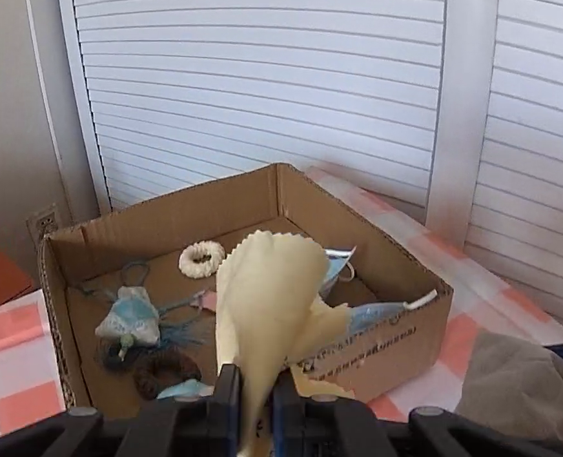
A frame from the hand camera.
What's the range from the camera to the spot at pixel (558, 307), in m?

about 0.476 metres

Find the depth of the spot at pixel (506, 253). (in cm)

about 49.3 centimetres

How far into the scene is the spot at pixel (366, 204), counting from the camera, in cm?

about 56.2 centimetres

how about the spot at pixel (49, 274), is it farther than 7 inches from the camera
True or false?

true

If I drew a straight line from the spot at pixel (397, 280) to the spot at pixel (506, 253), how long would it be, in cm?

about 20.5 centimetres

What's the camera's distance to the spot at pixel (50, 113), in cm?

about 91.1 centimetres

